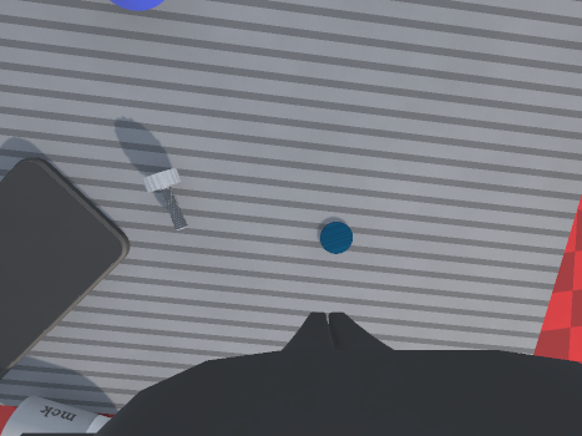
Work out how far the coin at pixel x=337, y=237 is from the camera's viewpoint. Answer: approx. 21.8 cm
Distance of the phone at pixel x=4, y=279 from the lens? Answer: approx. 21.2 cm
Depth to the bolt at pixel x=165, y=184, please. Answer: approx. 19.5 cm
